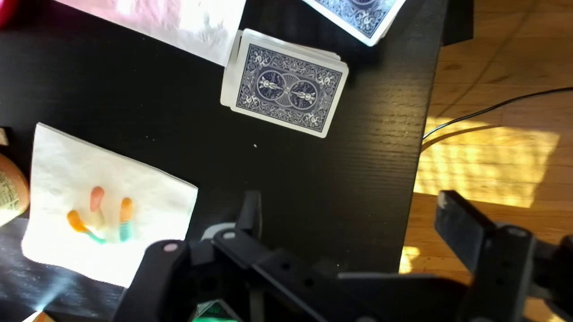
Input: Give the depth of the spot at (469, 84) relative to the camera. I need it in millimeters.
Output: approximately 951 millimeters
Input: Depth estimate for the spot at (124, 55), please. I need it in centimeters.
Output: approximately 28.8 centimeters
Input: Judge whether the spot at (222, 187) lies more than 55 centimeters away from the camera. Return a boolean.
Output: false
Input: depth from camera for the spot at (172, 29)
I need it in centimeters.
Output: approximately 27.4 centimeters
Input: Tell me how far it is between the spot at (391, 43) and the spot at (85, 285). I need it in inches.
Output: approximately 17.1 inches
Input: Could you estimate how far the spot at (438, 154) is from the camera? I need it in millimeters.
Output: approximately 1045 millimeters
